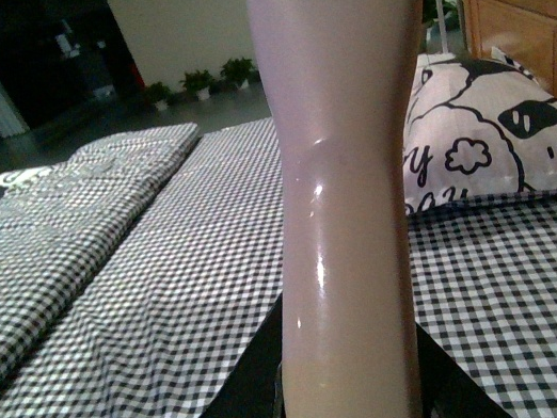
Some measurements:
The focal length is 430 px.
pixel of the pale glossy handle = (x=345, y=192)
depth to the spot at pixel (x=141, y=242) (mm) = 1090
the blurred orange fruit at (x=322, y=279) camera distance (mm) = Blurred orange fruit not found.
